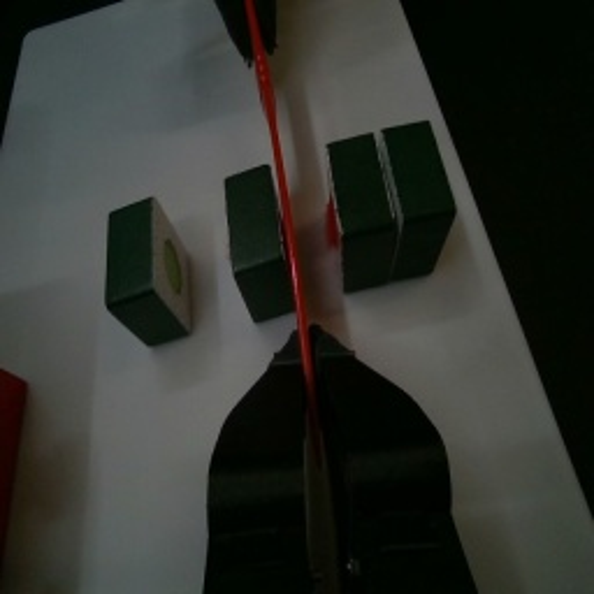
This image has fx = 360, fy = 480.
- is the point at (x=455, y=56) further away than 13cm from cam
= yes
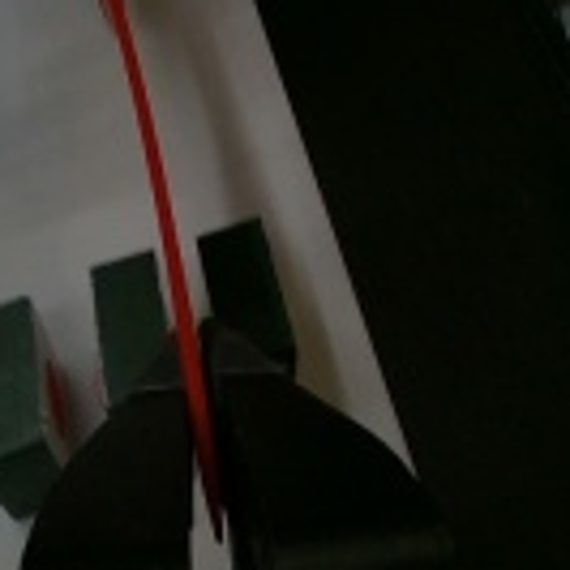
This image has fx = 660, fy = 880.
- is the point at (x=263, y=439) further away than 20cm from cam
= no
